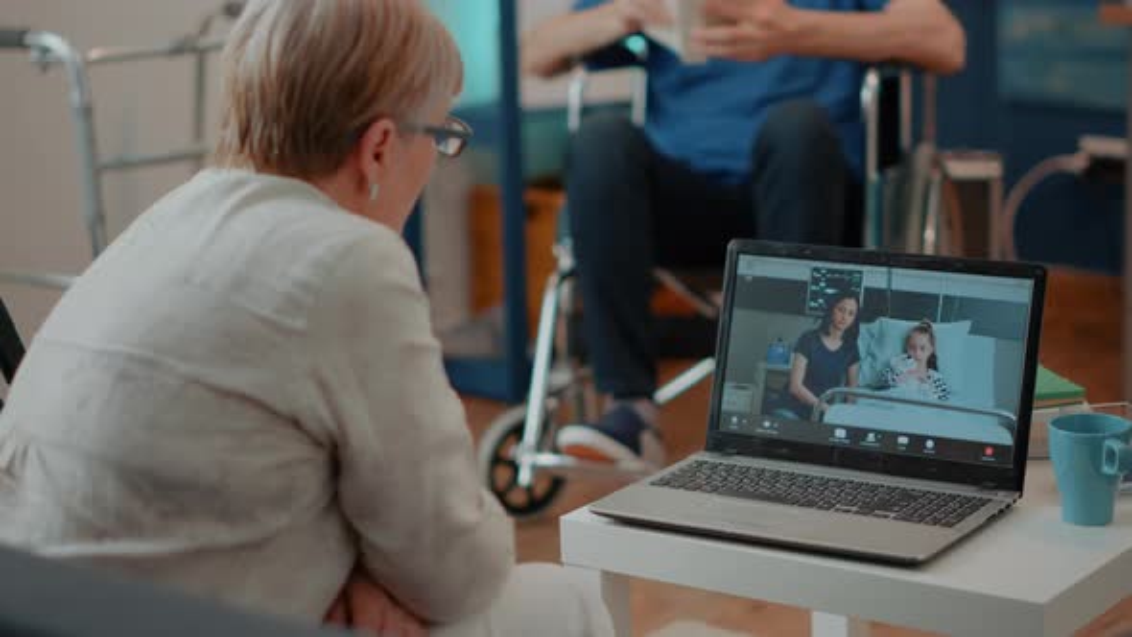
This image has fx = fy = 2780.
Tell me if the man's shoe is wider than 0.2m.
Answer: no
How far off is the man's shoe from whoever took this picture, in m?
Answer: 4.95m
